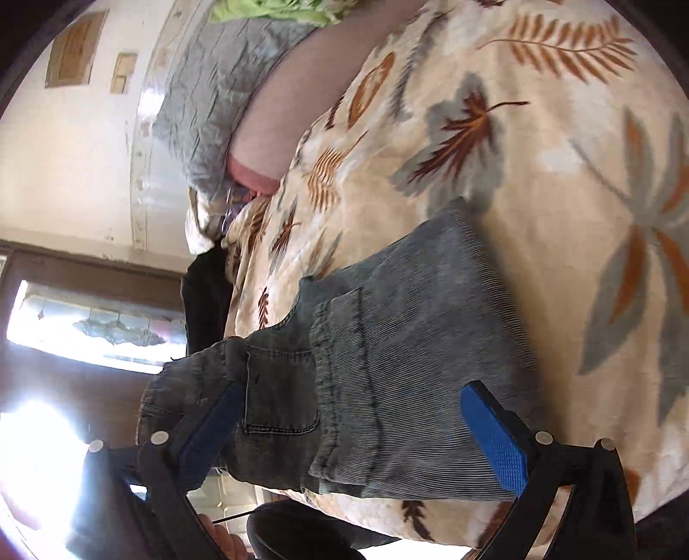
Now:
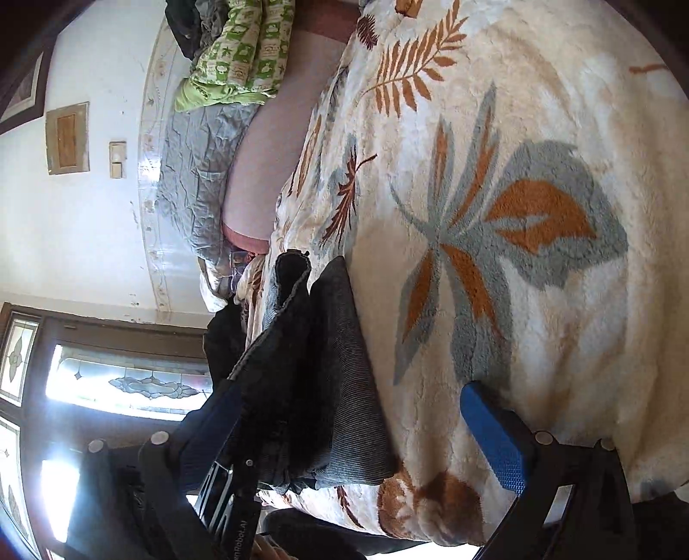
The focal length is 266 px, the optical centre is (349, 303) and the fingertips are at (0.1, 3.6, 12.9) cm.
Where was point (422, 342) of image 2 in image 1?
[633, 326]
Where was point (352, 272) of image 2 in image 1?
[492, 219]
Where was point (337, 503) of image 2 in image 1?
[396, 512]
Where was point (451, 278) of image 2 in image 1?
[663, 264]
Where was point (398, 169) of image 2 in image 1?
[578, 127]
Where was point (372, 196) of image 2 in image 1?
[529, 141]
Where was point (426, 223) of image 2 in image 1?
[629, 198]
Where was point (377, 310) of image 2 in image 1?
[550, 275]
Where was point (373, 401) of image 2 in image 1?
[533, 389]
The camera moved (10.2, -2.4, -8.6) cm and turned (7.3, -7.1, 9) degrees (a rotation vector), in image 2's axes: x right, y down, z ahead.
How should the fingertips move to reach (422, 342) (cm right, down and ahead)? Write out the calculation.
In image 1: (633, 326)
Lens distortion: too large to triangulate
Depth by eye ≈ 13.7 cm
Right of the camera ≈ 3.9 cm
Down from the camera ≈ 2.1 cm
Offset = (right, down, depth) - fingertips = (3.9, 2.1, 13.7) - (0.1, 3.6, 12.9) = (3.8, -1.5, 0.8) cm
If I closed now, would that point be between the fingertips? maybe
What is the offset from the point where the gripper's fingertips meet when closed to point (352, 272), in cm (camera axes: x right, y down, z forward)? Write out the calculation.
In image 1: (492, 219)
Lens distortion: too large to triangulate
Depth by eye ≈ 22.9 cm
Right of the camera = (x - centre x) · depth / focal length = (352 - 349) · 22.9 / 266 = 0.3 cm
Down from the camera = (y - centre y) · depth / focal length = (272 - 303) · 22.9 / 266 = -2.7 cm
Offset = (right, down, depth) - fingertips = (0.3, -2.7, 22.9) - (0.1, 3.6, 12.9) = (0.2, -6.3, 10.0) cm
If I closed now, would that point be between the fingertips? no
